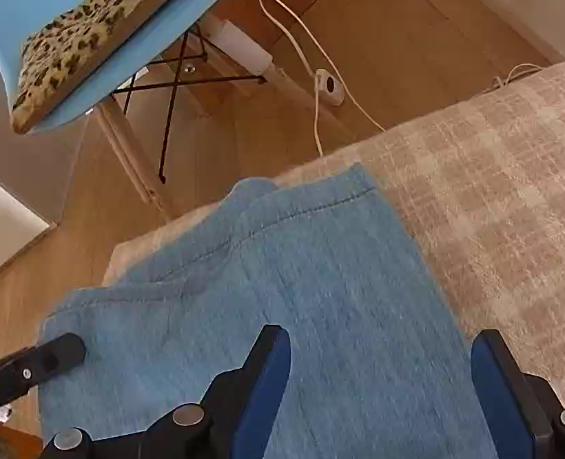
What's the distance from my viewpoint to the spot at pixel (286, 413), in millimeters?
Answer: The depth is 175 millimeters.
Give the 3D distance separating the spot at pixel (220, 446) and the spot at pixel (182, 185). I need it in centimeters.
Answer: I get 87.2 centimeters.
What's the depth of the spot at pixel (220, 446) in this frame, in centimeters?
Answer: That's 7.5 centimeters.
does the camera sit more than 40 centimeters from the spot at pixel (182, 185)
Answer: Yes.
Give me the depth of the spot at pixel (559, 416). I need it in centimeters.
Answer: Maybe 6.6 centimeters.
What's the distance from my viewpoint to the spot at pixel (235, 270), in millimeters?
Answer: 231 millimeters from the camera.
